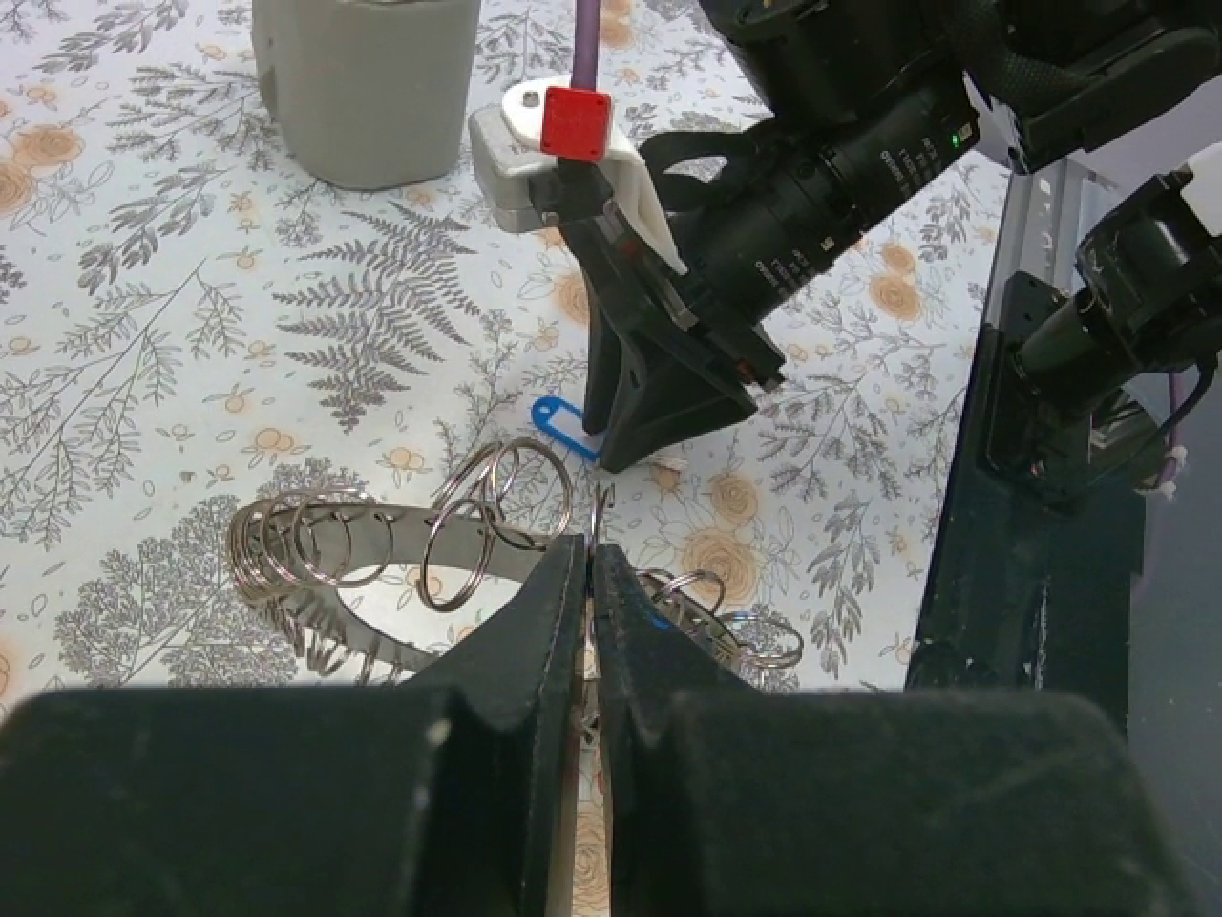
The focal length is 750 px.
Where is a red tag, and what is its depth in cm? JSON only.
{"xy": [575, 113], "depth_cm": 21.6}
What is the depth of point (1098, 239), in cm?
41.8
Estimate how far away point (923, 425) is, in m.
0.458
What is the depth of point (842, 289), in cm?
50.1
